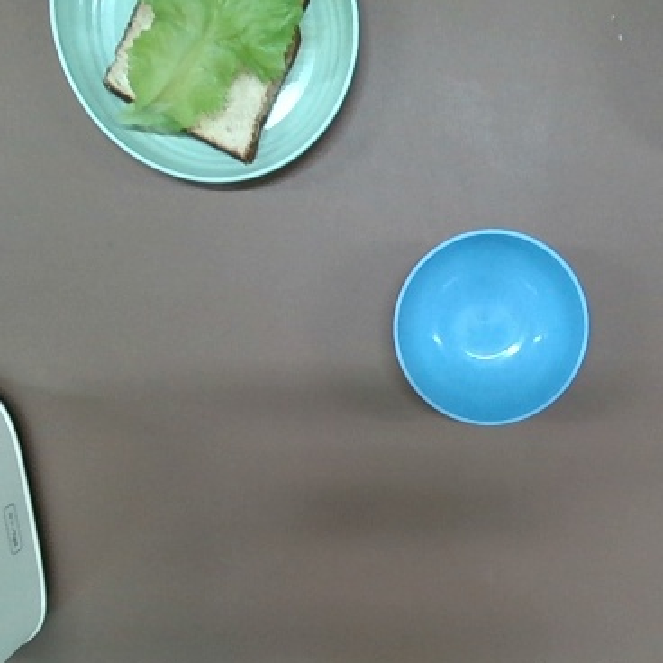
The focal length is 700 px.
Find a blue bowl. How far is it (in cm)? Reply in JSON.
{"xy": [490, 323], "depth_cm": 51.3}
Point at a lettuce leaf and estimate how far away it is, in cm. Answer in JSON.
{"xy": [213, 31], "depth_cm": 44.6}
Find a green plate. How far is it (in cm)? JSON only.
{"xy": [90, 9], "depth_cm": 46.1}
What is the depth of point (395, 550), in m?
0.579
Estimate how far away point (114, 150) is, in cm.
49.5
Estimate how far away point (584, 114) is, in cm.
49.7
